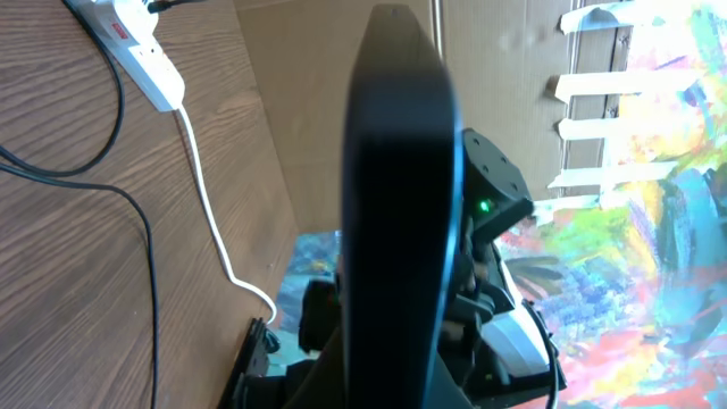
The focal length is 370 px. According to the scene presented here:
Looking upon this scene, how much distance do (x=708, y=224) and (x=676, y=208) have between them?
0.120 m

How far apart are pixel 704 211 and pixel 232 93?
4.186ft

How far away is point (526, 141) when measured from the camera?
936 mm

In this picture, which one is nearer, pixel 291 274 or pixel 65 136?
pixel 65 136

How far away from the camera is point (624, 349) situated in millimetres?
1258

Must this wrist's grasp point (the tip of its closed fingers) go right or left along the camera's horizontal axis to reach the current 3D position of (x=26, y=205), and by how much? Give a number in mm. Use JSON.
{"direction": "left", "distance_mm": 281}

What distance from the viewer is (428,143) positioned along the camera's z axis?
46mm

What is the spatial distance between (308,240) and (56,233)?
78.1cm

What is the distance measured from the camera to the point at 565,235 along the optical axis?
106.8 centimetres

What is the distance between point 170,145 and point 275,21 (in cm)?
44.6

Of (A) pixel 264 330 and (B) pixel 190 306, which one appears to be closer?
(B) pixel 190 306

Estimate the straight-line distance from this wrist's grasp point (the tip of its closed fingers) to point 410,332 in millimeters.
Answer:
41

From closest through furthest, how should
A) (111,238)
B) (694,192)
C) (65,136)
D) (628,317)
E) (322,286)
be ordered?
(322,286), (65,136), (111,238), (694,192), (628,317)

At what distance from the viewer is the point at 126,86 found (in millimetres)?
438

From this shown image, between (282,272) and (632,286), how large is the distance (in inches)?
42.22

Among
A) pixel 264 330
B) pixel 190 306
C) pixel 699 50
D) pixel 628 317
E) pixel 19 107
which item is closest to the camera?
pixel 19 107

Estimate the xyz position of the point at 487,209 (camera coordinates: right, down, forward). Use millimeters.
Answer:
(80, 3, 238)

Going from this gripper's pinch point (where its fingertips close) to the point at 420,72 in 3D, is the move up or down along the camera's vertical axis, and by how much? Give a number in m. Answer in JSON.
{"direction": "up", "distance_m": 0.053}

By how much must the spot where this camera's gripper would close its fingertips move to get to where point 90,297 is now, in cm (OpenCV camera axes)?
(-26.5, 5.5, 26.0)

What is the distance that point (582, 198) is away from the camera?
3.314 feet

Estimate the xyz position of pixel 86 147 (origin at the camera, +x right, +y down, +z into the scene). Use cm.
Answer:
(-28.3, -5.9, 37.2)

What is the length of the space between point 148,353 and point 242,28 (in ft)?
2.264

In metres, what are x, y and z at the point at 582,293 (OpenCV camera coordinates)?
(0.690, 0.280, 1.162)

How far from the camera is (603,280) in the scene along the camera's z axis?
1.137 m

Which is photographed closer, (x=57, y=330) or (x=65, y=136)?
(x=57, y=330)

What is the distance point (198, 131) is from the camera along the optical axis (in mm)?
589

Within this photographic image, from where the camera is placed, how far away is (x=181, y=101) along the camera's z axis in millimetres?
508
